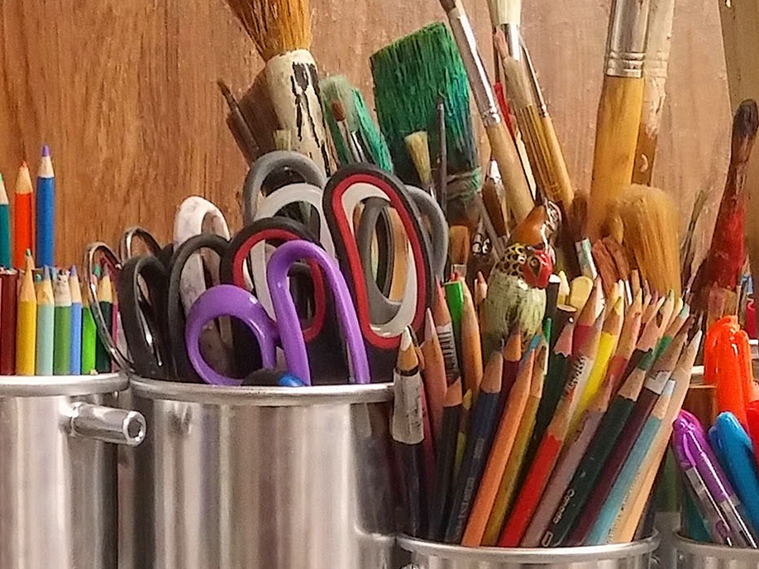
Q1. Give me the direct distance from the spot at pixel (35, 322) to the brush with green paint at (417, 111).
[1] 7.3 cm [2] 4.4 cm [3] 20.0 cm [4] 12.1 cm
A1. [3]

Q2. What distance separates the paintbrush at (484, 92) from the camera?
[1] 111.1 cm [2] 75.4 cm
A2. [2]

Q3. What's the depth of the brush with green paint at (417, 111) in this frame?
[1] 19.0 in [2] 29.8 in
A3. [2]

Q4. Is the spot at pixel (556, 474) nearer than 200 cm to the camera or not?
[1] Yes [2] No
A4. [1]

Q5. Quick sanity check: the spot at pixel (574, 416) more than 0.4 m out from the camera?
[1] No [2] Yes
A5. [2]

